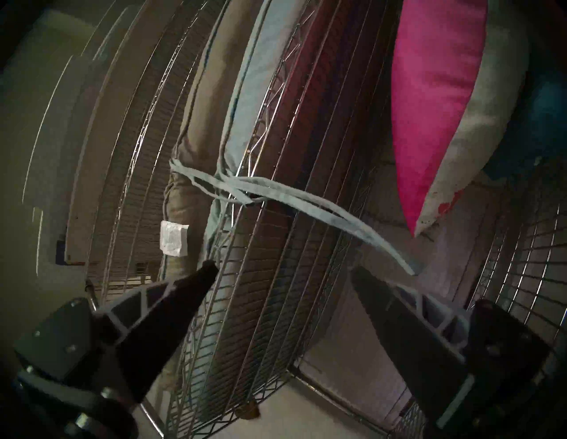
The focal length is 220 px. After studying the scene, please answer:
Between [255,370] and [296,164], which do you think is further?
[255,370]

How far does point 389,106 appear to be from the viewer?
60.4 cm

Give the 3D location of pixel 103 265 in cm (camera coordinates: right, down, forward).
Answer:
(-63.4, 16.8, 67.8)

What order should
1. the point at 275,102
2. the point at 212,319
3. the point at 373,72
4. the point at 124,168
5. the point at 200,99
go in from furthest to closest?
the point at 124,168 > the point at 373,72 > the point at 200,99 > the point at 212,319 > the point at 275,102

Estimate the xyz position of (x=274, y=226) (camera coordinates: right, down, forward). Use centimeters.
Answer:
(-1.3, 1.3, 34.5)

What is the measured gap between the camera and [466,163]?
23.6 cm

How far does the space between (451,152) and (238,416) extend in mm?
667

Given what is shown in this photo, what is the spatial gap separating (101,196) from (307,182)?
2.151 ft

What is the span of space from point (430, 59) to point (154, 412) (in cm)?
71.5

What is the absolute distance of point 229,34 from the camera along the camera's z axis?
0.339 m

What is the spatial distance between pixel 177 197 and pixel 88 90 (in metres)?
0.594

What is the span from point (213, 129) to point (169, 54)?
0.531m

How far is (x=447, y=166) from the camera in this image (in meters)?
0.244

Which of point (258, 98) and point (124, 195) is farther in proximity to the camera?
point (124, 195)

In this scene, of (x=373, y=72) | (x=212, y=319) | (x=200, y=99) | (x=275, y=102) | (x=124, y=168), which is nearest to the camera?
(x=275, y=102)

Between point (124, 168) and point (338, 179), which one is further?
point (124, 168)

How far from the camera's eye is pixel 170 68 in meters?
0.452

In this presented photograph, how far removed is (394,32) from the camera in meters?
0.482

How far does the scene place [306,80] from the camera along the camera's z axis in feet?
0.941

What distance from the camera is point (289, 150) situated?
0.308 meters

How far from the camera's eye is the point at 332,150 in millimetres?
415

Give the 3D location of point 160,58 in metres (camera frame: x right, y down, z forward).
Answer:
(-0.395, -0.518, 0.606)

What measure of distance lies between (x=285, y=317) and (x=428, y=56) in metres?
0.514
